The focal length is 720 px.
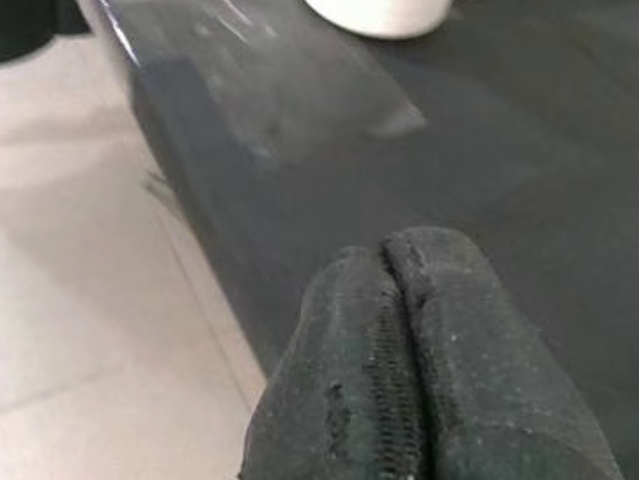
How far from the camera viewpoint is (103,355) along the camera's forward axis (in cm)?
86.9

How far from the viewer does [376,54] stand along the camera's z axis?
211mm

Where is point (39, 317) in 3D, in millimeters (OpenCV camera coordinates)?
(-340, 94, 888)

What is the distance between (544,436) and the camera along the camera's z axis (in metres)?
0.059

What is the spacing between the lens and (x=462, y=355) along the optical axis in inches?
2.66

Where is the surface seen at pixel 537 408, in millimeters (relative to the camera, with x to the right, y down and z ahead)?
(19, 14, 61)

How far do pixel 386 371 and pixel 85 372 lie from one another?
847 millimetres

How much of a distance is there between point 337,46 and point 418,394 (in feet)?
0.527

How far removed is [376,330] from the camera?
71mm

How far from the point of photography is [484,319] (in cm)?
7.2

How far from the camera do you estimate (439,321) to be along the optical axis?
0.072 m

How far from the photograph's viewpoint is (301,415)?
0.063m

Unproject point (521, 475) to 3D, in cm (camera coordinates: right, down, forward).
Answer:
(1.6, 1.8, 5.7)

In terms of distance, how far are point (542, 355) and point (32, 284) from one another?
0.926 metres

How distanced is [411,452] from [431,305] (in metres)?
0.018

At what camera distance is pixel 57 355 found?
0.863 metres
